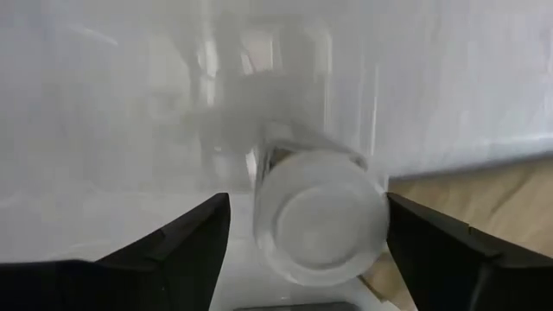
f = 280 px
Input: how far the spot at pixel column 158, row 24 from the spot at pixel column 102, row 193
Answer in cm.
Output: 12.3 cm
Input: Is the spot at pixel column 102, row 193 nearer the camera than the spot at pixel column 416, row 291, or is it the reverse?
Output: the spot at pixel column 416, row 291
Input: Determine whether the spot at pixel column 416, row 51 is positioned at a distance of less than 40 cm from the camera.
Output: yes
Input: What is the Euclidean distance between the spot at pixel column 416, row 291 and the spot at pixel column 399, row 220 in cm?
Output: 2.1 cm
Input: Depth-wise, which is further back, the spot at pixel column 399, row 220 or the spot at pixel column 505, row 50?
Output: the spot at pixel column 505, row 50
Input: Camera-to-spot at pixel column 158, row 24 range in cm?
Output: 17.7 cm
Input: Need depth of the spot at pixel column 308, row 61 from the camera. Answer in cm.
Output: 18.5 cm
